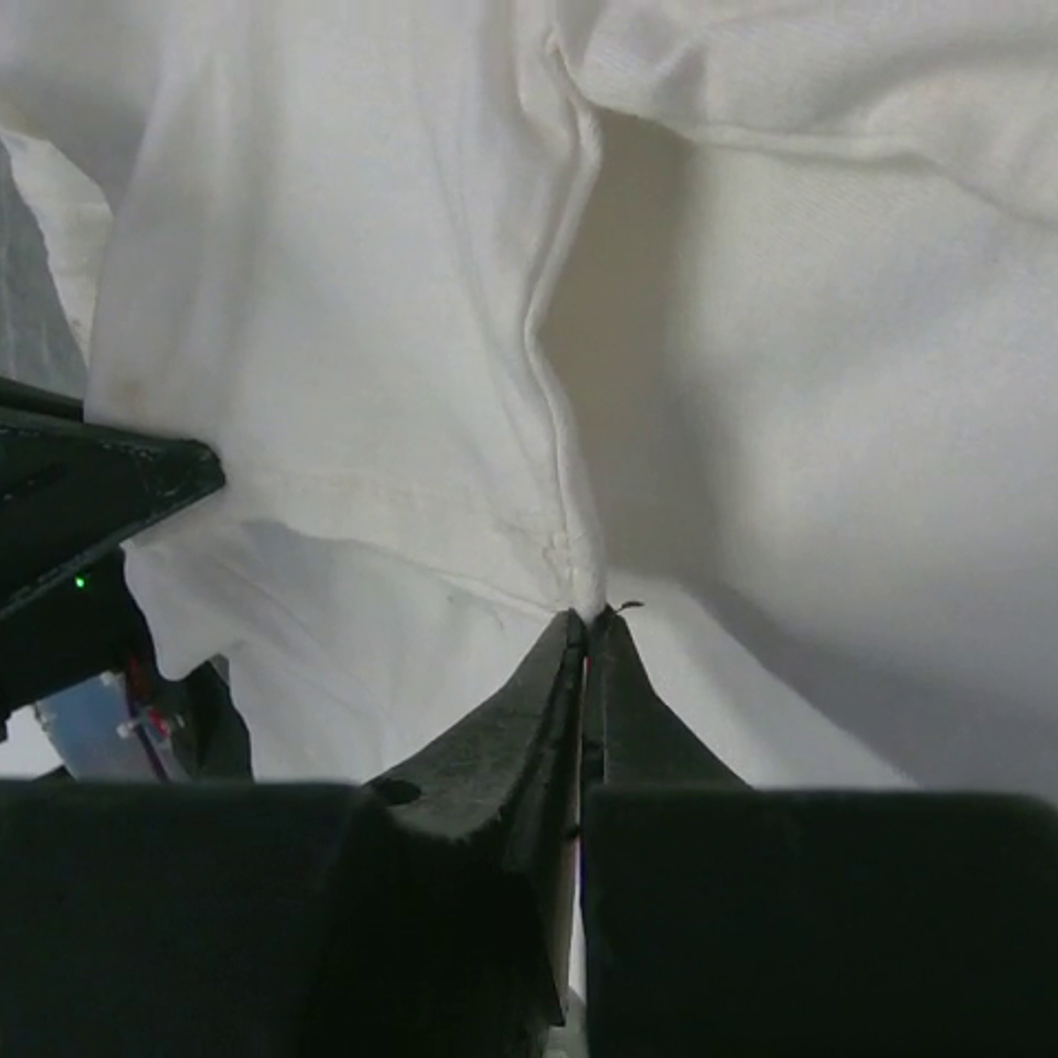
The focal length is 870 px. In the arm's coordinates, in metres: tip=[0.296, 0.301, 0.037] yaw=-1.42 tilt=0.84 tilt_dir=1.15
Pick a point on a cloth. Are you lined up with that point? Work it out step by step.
Cloth: at (865, 331)
Spot straight below the gripper: (671, 586)
Gap right in the image ≈ 0.034 m
Gap up in the image ≈ 0.055 m
Image right, in the arm's axes = (cos(yaw), sin(yaw)) = (cos(-1.42), sin(-1.42)) = (0.150, -0.989)
Image up, in the arm's axes = (-sin(yaw), cos(yaw)) = (0.989, 0.150)
Move = gap right · image right + gap up · image up = 0.034 · (0.150, -0.989) + 0.055 · (0.989, 0.150) = (0.059, -0.025) m
New position = tip + move = (0.296, 0.301) + (0.059, -0.025) = (0.355, 0.276) m
Distance to move = √(0.059² + (-0.025)²) = 0.064 m
Lined up (within 0.02 m)? 0.064 ≥ 0.02, so no
